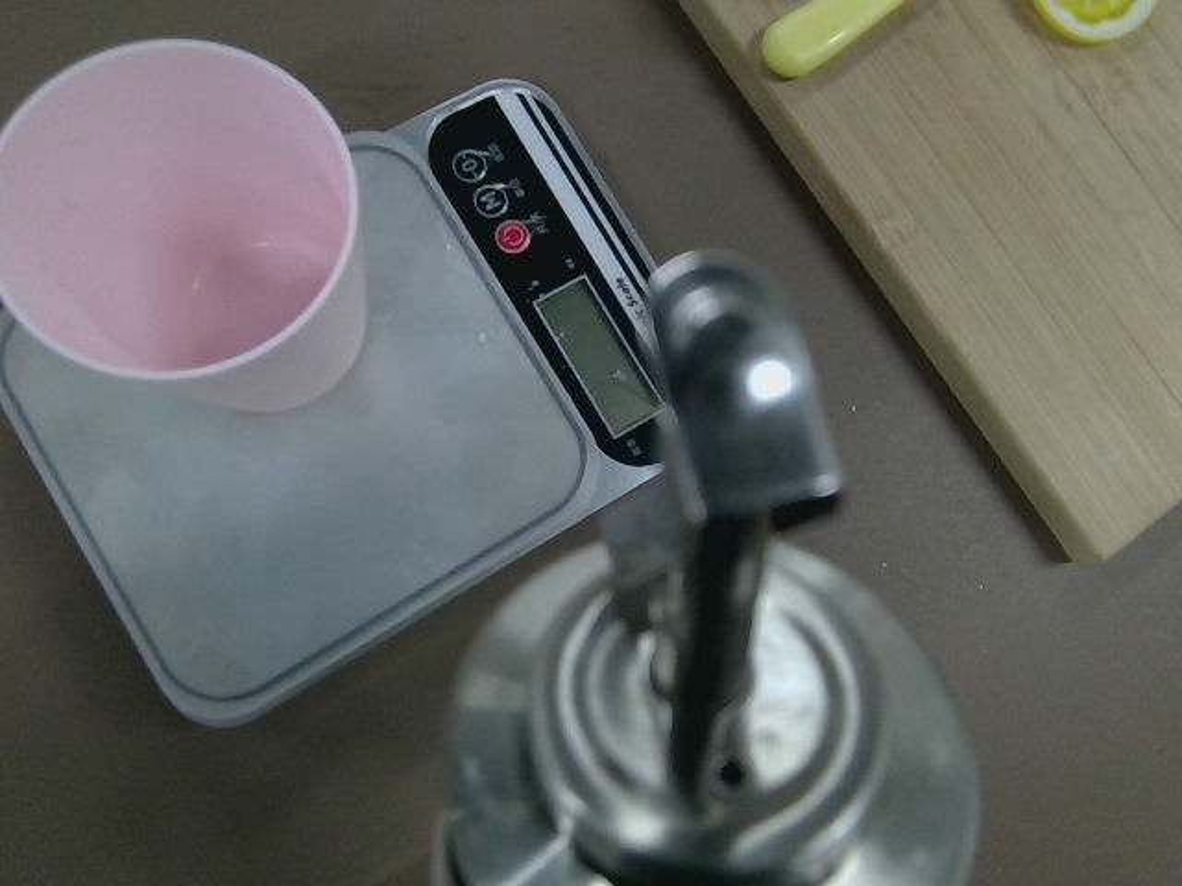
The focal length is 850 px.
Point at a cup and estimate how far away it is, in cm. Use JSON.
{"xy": [181, 240], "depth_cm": 24.1}
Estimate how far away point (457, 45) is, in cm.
32.0
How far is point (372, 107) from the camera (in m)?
0.312
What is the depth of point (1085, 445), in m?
0.312
